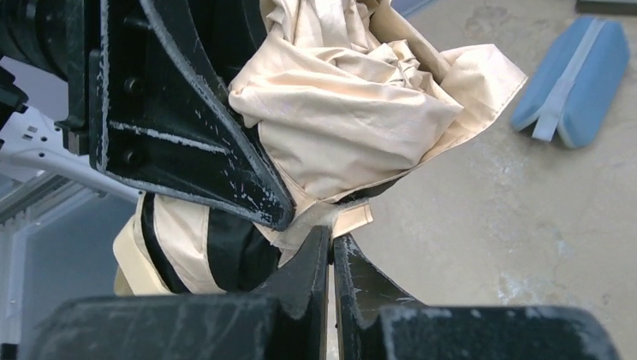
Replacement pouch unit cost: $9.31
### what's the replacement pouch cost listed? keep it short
$9.31

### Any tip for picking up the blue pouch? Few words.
Grip across its narrow width, gently

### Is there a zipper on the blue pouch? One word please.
Yes

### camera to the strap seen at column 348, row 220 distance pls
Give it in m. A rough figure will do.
0.13

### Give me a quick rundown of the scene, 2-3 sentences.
A wrist camera looks past dark gripper jaws at a bundle of cream fabric, with a scuffed black mechanical part right beside it. A blue zippered pouch lies on a worn grey-beige surface at the upper right. On the left there's a pale frame and what looks like a clear or greyish bin.

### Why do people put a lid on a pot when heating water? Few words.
Traps heat, so it boils faster

